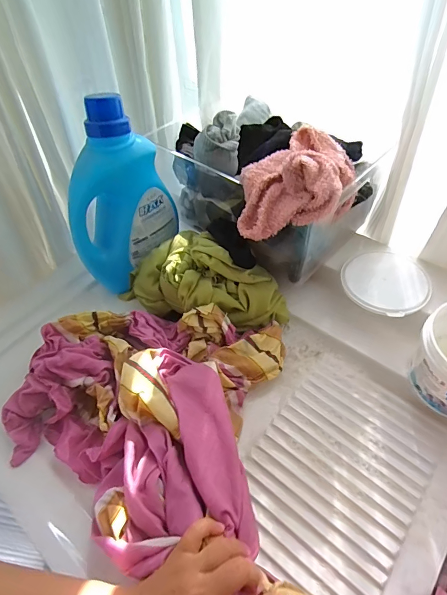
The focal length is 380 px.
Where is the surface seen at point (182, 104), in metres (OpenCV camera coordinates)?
(-0.082, -0.384, 0.757)

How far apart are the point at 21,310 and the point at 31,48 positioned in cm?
39.8

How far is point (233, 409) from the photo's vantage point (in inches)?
19.92

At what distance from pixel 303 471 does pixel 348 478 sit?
53 mm

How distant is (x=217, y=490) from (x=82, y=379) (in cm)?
22.7

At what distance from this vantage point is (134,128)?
699mm

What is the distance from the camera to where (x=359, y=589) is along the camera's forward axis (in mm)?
380

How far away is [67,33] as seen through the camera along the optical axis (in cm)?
51.6

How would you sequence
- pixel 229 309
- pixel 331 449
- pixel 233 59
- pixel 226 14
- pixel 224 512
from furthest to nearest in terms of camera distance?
pixel 233 59 → pixel 226 14 → pixel 229 309 → pixel 331 449 → pixel 224 512

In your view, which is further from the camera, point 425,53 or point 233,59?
point 233,59

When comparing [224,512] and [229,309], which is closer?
[224,512]

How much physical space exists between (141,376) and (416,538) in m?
0.354

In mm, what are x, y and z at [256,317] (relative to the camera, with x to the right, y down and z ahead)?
(48, 30, 560)

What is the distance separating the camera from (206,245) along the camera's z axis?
1.789ft

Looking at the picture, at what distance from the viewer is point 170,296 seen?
1.918 ft

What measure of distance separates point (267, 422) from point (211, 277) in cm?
21.8

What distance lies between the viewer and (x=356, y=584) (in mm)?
382

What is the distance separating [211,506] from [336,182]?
383 millimetres

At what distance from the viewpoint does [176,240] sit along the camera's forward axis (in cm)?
61.4

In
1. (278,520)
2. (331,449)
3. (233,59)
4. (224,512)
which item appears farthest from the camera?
(233,59)

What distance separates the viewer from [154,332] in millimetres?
553

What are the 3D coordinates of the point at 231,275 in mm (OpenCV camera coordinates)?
(11, -32, 546)

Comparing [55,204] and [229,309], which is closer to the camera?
[229,309]
